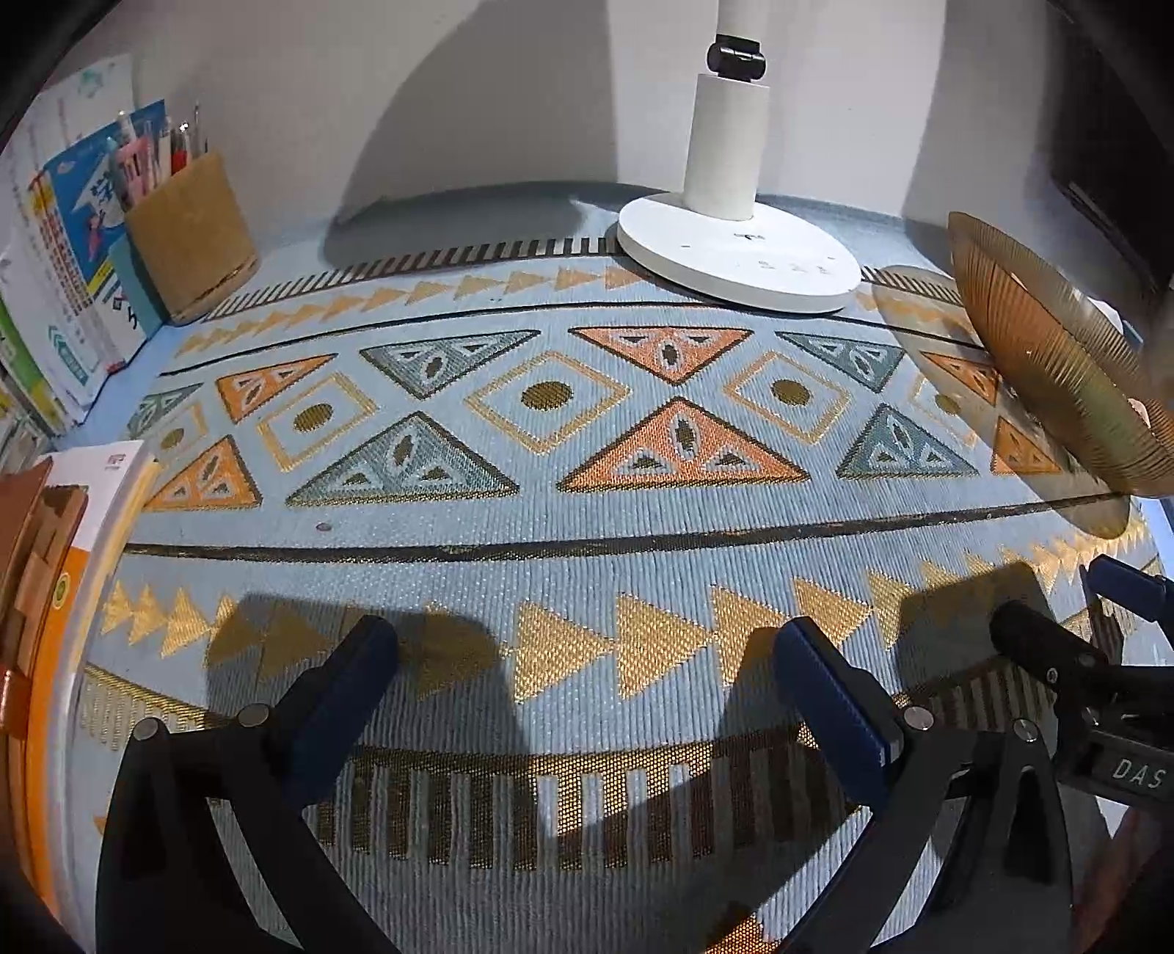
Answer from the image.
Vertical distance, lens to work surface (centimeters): 11.4
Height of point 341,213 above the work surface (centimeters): 1.6
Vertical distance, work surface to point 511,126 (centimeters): 6.7
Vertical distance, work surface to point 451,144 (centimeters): 5.7
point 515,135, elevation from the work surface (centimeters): 5.9
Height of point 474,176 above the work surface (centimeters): 2.6
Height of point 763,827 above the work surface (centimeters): 0.0
